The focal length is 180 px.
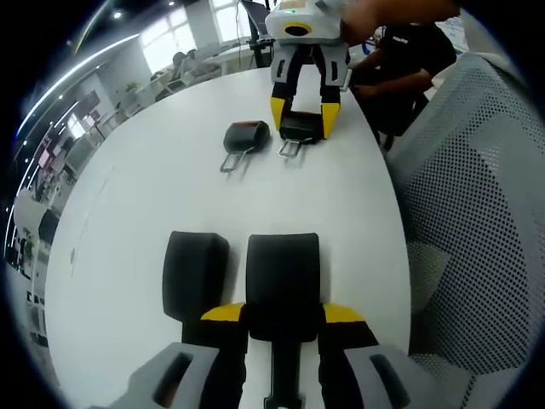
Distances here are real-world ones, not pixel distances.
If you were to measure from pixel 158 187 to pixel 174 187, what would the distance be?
0.112 feet

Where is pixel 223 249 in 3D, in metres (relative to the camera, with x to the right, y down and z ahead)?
(-0.045, 0.027, 0.139)

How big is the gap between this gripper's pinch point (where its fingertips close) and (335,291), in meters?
0.040

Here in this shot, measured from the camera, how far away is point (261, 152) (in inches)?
8.18

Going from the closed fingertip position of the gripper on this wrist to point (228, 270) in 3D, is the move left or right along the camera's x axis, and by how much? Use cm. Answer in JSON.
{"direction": "left", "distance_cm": 4.6}

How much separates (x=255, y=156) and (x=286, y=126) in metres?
0.053

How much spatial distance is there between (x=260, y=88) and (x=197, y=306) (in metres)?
0.410

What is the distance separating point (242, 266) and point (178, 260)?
0.054 metres

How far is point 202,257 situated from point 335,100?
8.32 inches

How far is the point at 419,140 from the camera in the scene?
0.139 metres

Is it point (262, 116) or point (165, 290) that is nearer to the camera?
point (165, 290)

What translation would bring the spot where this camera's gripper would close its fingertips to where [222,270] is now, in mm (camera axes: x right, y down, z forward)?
(-49, -15, 20)

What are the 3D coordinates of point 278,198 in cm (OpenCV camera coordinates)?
(-0.1, -1.6, 17.2)

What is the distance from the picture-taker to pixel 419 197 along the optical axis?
0.498 feet

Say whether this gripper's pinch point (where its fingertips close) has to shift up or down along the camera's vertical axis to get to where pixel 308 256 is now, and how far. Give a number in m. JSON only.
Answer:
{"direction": "up", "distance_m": 0.034}

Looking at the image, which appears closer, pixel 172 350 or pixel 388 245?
pixel 172 350

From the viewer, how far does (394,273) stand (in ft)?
0.405

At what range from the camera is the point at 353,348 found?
55 millimetres

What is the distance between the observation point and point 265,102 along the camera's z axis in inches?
10.98

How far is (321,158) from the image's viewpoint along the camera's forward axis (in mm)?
192

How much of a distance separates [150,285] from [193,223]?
0.275 feet

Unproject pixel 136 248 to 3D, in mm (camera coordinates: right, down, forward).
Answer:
(-172, 39, 165)

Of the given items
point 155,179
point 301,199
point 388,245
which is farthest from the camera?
point 155,179

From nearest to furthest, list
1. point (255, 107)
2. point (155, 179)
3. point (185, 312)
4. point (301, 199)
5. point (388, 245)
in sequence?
point (185, 312) < point (388, 245) < point (301, 199) < point (155, 179) < point (255, 107)

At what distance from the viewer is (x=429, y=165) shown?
0.440 feet

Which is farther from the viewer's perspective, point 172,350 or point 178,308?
point 178,308

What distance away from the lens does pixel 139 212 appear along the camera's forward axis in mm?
192
